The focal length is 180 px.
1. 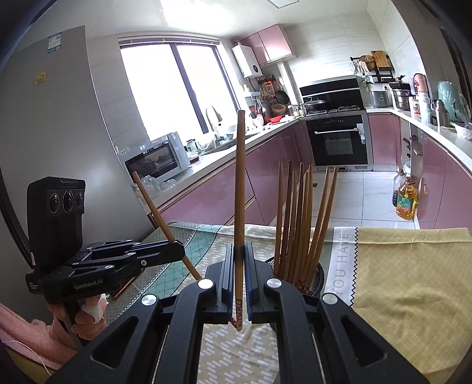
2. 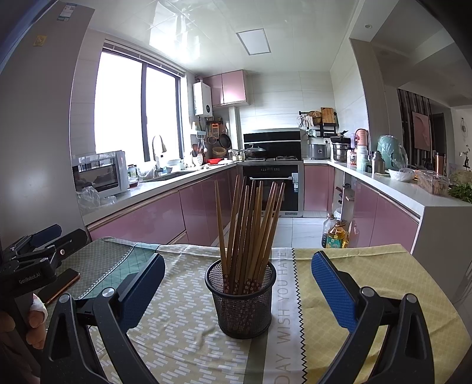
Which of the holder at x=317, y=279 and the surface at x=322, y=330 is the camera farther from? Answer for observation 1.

The holder at x=317, y=279 is the farther one.

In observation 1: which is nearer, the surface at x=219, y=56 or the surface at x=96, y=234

the surface at x=96, y=234

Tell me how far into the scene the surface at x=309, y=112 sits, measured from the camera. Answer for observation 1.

It's 2.1 metres away.

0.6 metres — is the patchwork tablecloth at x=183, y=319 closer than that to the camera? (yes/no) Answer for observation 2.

Yes

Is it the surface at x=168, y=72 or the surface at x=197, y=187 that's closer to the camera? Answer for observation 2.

The surface at x=197, y=187 is nearer.

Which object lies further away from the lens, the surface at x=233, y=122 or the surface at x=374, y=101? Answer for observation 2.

Probably the surface at x=233, y=122.

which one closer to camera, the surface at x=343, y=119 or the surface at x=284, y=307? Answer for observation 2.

The surface at x=284, y=307, it seems.

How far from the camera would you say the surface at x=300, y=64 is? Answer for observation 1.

About 2.0 metres from the camera.

